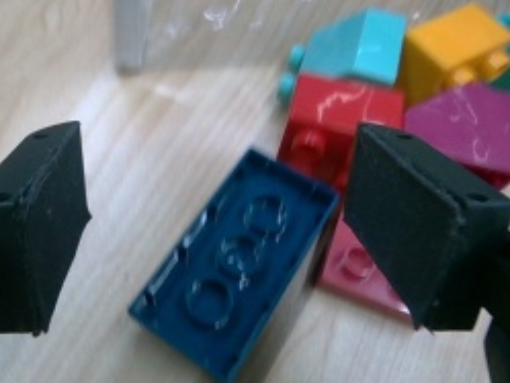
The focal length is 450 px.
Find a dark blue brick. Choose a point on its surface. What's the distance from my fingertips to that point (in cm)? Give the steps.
Where the fingertips would meet: pixel (209, 153), depth ~ 10.8 cm
Dark blue brick: pixel (232, 281), depth ~ 12.3 cm
Ahead = object depth - fingertip depth = 12.3 - 10.8 = 1.5 cm
Right of the fingertips ~ 0.7 cm
Down from the fingertips ~ 3.5 cm
Straight-line distance = sqrt(ahead**2 + right**2 + down**2) = sqrt(1.5**2 + 0.7**2 + 3.5**2) = 3.9 cm
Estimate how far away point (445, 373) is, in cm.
12.1
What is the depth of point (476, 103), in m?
0.129
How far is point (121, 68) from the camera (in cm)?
17.5
